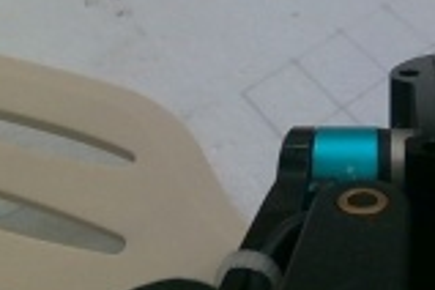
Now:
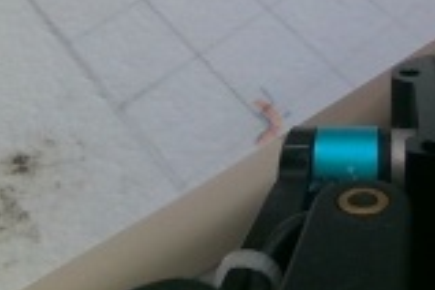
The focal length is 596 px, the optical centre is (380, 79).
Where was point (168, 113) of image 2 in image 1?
out of view
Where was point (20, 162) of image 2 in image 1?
out of view
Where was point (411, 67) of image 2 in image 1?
on the gripper
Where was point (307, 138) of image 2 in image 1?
on the gripper
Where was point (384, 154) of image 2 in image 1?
on the gripper
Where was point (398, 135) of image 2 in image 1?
on the gripper
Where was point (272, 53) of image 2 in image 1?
out of view
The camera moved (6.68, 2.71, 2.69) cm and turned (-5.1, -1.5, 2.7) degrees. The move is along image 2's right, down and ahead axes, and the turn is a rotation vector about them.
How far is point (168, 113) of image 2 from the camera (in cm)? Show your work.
Match in image 1: out of view, so can't triangulate
Estimated depth: about 12.5 cm
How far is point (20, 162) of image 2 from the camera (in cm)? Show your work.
Match in image 1: out of view, so can't triangulate
Estimated depth: about 11.9 cm
